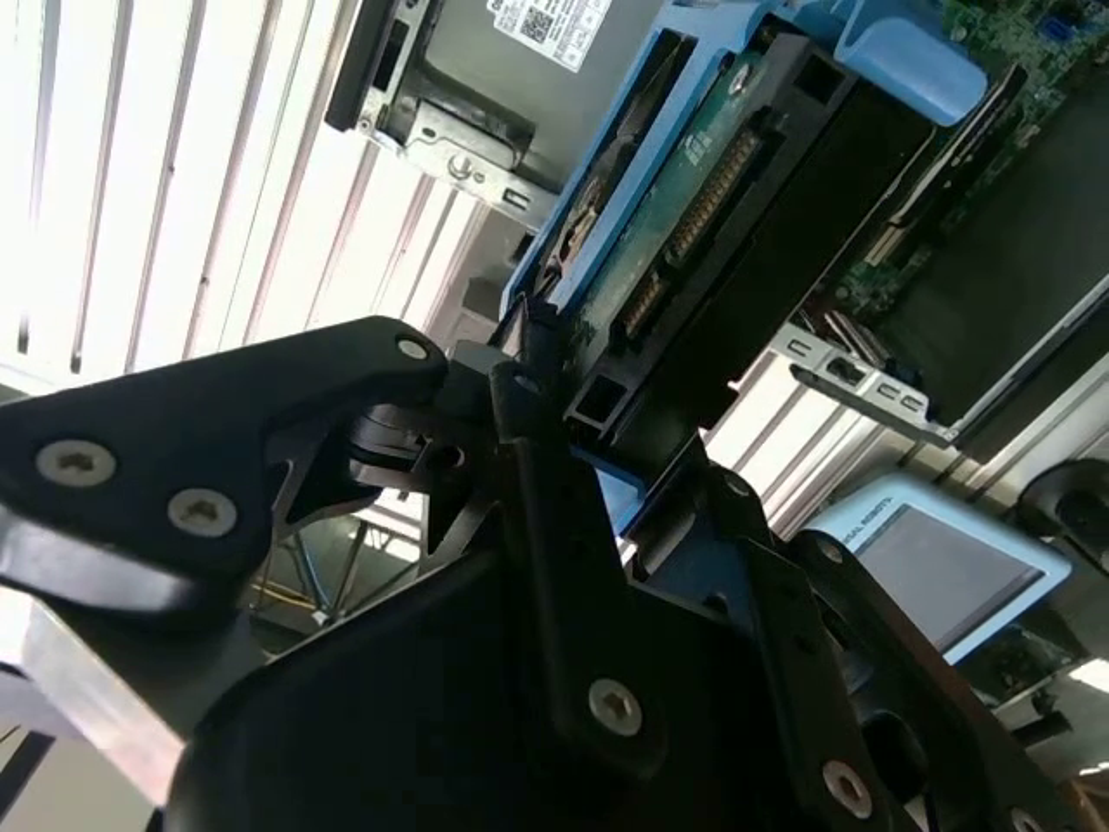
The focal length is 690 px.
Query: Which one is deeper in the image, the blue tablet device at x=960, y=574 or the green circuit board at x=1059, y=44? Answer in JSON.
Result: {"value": "blue tablet device"}
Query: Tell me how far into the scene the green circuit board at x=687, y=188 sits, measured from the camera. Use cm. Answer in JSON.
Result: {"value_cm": 12.0}
